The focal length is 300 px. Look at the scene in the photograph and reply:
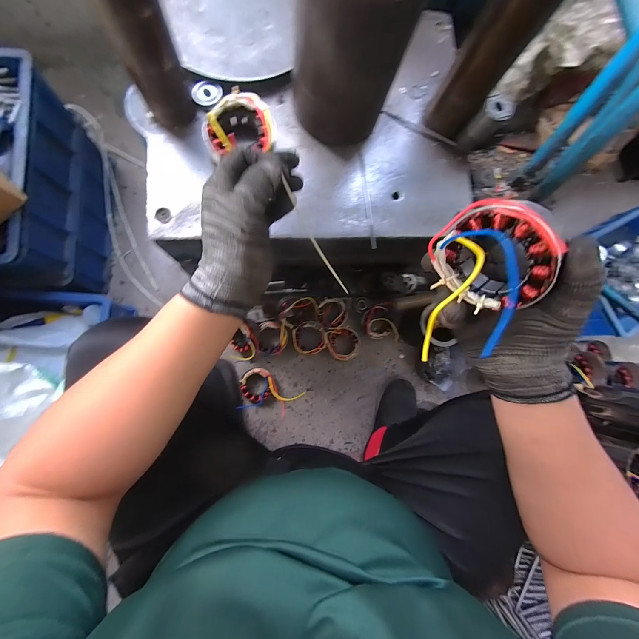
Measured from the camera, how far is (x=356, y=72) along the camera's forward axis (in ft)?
1.052

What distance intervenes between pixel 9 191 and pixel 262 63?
0.466m

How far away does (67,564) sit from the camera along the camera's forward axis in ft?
0.724

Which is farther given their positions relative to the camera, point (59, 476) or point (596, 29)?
point (596, 29)

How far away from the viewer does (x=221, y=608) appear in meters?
0.223

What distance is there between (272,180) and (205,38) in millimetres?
329

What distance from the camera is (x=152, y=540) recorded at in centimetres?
36.0

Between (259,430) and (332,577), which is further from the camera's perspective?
(259,430)

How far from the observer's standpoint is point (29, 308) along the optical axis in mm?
668

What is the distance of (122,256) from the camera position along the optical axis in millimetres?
796

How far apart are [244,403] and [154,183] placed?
22.58 inches

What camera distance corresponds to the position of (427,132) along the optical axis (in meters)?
0.455

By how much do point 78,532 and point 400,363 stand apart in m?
0.749

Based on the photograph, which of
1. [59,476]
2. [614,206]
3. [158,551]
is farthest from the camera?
[614,206]

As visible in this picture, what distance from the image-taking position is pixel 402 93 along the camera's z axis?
456 mm

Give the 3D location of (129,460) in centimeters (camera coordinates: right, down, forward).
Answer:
(-18.4, 13.7, 28.9)

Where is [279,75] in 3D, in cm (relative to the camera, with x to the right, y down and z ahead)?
(-5.5, -33.7, 41.1)

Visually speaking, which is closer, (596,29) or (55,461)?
(55,461)

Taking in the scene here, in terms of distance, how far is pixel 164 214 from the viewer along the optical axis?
39.7 cm

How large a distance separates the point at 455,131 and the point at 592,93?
0.176 meters

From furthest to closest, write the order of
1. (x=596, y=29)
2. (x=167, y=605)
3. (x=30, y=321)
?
(x=30, y=321) > (x=596, y=29) > (x=167, y=605)

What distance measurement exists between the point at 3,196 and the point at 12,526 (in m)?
0.528

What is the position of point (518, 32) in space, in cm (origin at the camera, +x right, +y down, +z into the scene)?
(21.2, -30.6, 31.8)
